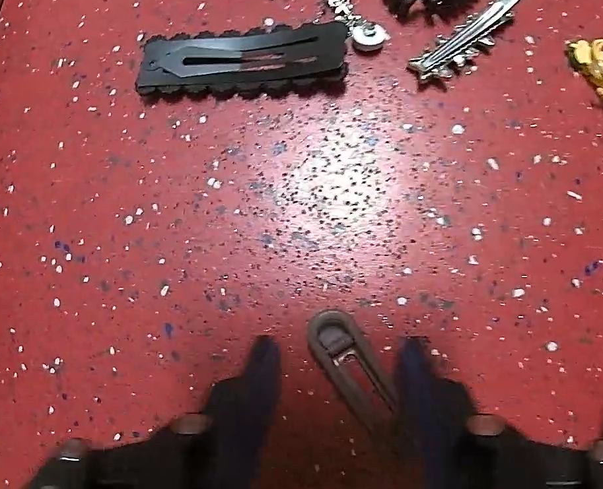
For the log: distance between the surface at x=183, y=10 and the surface at x=254, y=130? In centimeters, please.
I'd say 7.2 centimetres.
What's the distance from my viewpoint to the surface at x=254, y=130? In centimeters, please.
14.0 centimetres from the camera.
Camera distance of the surface at x=94, y=474? In centimeters, please.
Around 6.9 centimetres.
Which of these is closer to the viewer: the surface at x=270, y=344 or the surface at x=183, y=10?
The surface at x=270, y=344.
Need depth of the surface at x=116, y=313 from the camera. In centimeters, please.
Roughly 13.5 centimetres from the viewpoint.
